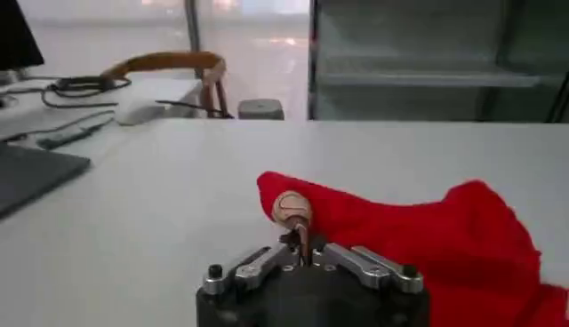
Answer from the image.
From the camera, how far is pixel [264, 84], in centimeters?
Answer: ~184.9 centimeters.
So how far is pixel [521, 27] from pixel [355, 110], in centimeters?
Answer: ~81.5 centimeters.
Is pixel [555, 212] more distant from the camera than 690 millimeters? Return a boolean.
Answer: False
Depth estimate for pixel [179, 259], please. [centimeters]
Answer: ~28.3 centimeters.
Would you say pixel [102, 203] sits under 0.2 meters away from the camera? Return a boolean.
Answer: False
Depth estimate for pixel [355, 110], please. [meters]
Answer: ~1.642 meters.
